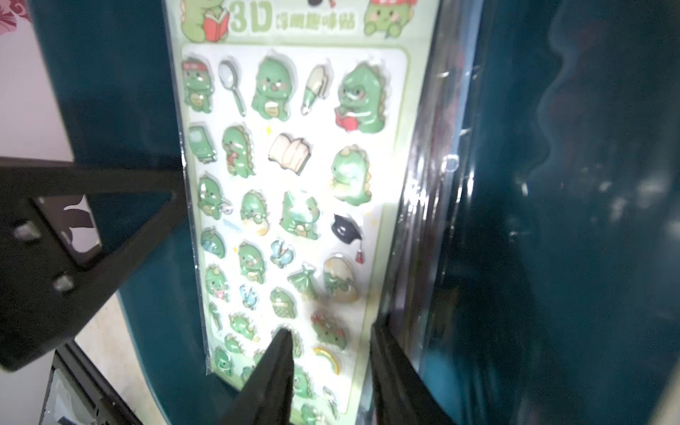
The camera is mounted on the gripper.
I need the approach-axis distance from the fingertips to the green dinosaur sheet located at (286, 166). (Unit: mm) 34 millimeters
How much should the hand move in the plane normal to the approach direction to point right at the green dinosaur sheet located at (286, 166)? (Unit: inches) 0.8 inches to the left and 2.3 inches up
